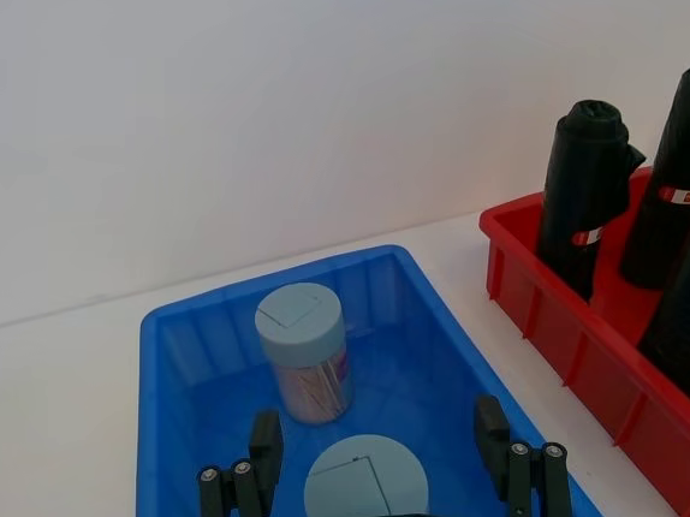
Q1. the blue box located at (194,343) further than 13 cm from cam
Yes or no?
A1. yes

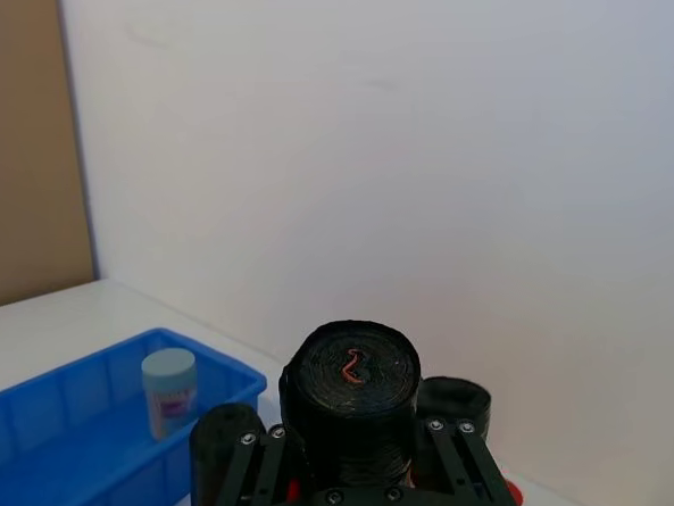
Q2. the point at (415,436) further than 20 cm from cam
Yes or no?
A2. no

